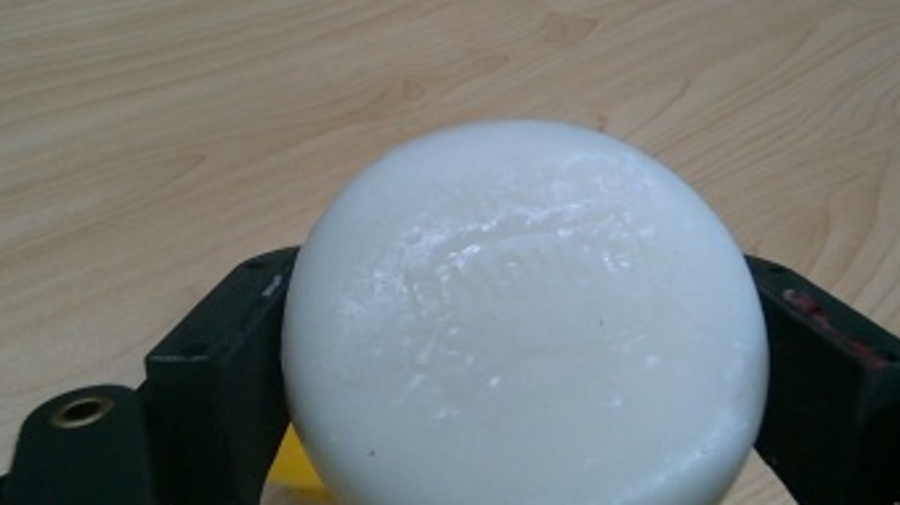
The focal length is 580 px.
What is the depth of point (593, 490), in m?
0.066
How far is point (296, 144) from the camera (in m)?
0.264
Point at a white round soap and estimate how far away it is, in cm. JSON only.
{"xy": [529, 357], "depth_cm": 7.2}
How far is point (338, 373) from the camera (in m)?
0.073
